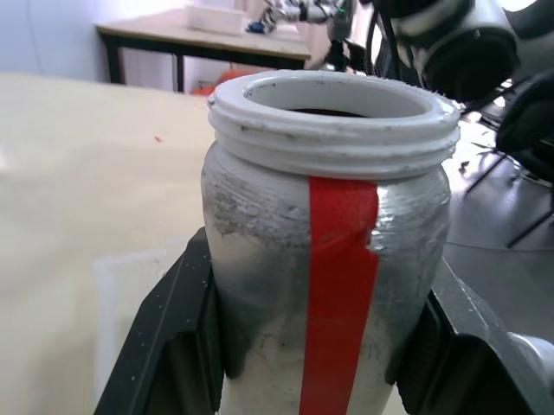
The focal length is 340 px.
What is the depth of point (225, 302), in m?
0.065
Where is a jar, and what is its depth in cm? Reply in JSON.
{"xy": [329, 258], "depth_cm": 5.4}
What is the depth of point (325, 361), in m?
0.062
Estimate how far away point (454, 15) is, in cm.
23.0
